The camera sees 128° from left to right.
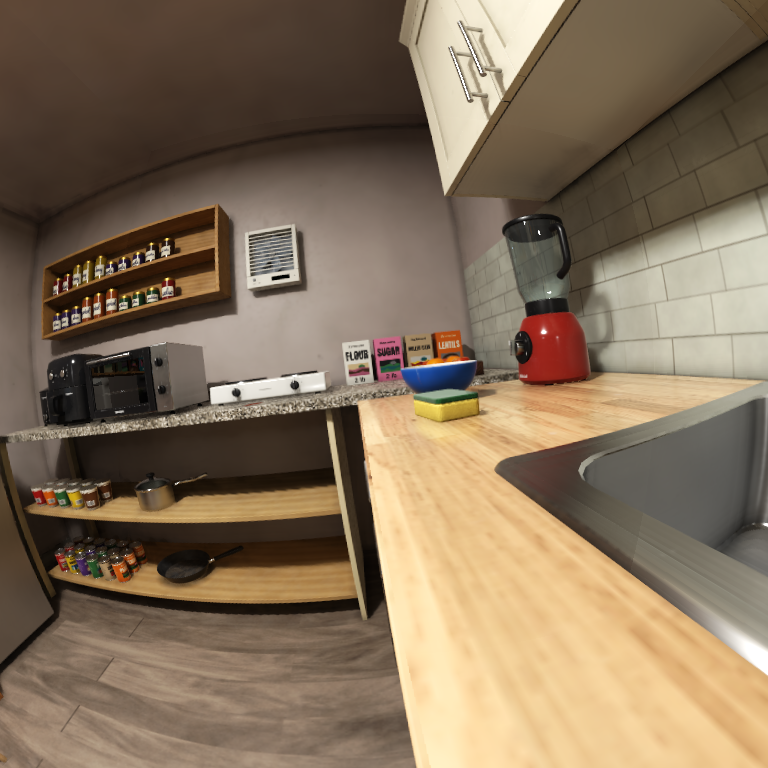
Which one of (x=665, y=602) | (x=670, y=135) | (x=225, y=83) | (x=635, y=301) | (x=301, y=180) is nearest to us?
(x=665, y=602)

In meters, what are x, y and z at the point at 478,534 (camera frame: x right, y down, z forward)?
(0.046, 0.073, 0.151)

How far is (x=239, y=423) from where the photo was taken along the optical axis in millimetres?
1631

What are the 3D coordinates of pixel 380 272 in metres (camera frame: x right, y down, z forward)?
(-0.017, -0.555, 1.653)

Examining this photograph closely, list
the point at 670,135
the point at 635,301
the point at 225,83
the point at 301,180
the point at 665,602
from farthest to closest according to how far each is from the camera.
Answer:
the point at 301,180 → the point at 225,83 → the point at 635,301 → the point at 670,135 → the point at 665,602

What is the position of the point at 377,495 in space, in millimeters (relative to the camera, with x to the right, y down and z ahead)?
(-4, 74, 221)

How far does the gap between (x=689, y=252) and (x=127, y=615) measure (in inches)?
90.17

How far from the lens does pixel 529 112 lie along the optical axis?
44.4cm

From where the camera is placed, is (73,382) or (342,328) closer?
(73,382)

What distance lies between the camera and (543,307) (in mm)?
663

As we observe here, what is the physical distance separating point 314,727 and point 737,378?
4.282ft

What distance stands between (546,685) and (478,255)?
5.265ft

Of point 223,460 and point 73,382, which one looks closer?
point 73,382

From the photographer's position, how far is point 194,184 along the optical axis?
152.6 centimetres

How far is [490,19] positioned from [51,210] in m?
2.734

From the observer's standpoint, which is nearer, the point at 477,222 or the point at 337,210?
the point at 477,222

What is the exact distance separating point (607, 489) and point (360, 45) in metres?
1.708

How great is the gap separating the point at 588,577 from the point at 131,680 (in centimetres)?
151.9

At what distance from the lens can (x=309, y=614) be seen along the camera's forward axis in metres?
1.196

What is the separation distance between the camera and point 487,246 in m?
1.349

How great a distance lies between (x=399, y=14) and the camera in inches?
30.83

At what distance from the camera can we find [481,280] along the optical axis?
1480 mm

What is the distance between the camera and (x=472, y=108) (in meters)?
0.538
